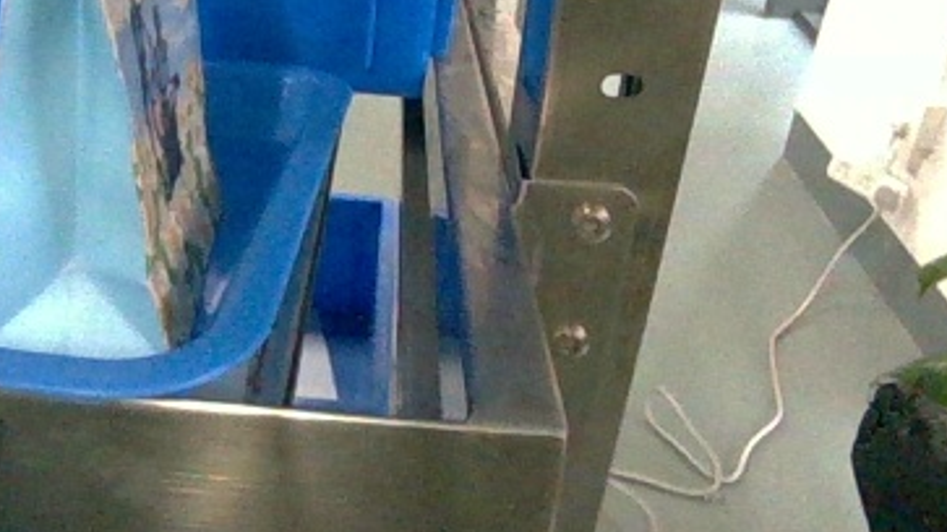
tcp to the perforated steel rack post at pixel 650,35 along the approach axis, how far
21.0 centimeters.
What's the sideways correction so the jaws line up with the perforated steel rack post at pixel 650,35?
Right by 8.0 centimeters.
How much approach distance remains between the fingertips and the side-on bag at pixel 92,74?
15.6 centimeters.
Sighting down the gripper, is the side-on bag at pixel 92,74 within 4.3 centimeters of that line?
Nope.
